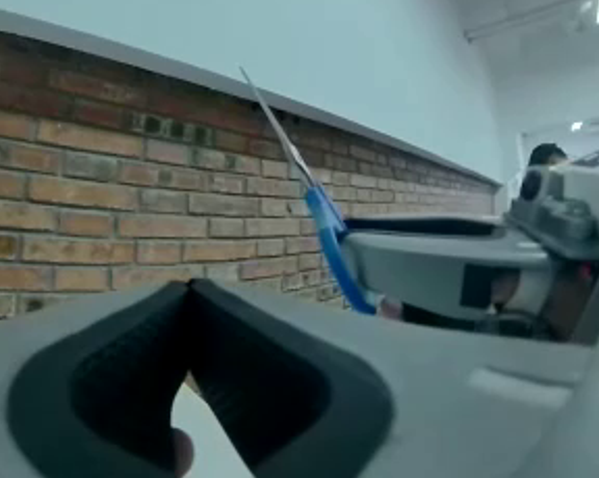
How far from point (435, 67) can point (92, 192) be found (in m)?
2.164

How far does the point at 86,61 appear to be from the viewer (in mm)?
470

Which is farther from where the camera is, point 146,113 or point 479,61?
point 479,61

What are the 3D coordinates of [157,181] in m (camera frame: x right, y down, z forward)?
(-0.318, -0.119, 0.656)

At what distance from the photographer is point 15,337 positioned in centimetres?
5.9

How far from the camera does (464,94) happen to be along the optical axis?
259.0 centimetres

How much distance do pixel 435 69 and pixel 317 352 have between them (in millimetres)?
2308

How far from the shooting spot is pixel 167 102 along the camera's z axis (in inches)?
25.26

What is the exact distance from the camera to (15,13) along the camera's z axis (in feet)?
0.833

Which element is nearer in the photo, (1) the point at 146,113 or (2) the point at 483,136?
(1) the point at 146,113

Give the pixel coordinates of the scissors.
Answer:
(306, 190)

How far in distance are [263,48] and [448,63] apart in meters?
2.165

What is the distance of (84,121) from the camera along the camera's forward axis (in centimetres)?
49.8

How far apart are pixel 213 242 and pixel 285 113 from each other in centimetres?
48.8

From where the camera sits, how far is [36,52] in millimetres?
386

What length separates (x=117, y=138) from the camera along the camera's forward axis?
1.848ft

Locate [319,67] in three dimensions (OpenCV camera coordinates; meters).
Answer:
(0.084, -0.501, 0.869)

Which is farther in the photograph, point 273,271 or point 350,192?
point 350,192
